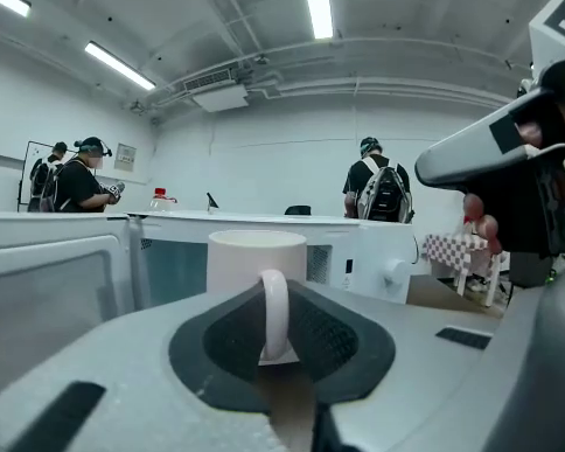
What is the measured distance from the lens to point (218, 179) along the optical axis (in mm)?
2939

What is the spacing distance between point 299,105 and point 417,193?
2.373 m

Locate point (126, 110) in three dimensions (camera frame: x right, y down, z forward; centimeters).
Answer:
(-327.0, -226.7, 238.8)

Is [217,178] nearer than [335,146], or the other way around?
[335,146]

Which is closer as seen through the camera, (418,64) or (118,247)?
(118,247)

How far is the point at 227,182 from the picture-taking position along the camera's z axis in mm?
2907

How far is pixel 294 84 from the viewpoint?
6.430ft

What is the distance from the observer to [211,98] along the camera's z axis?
7.571 feet

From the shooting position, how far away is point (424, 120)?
6.894 ft

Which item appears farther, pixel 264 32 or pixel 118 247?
pixel 264 32

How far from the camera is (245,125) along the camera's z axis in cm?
276.5

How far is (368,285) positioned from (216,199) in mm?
3056

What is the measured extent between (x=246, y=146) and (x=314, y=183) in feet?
4.398

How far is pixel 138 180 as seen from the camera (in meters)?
3.066

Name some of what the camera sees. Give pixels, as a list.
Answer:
- handle (272, 311)
- cup (257, 257)

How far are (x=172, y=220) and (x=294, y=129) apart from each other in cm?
287.8

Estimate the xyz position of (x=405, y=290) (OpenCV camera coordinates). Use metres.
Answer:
(0.205, 0.114, 0.263)

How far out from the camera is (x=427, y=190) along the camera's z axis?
7.313 ft
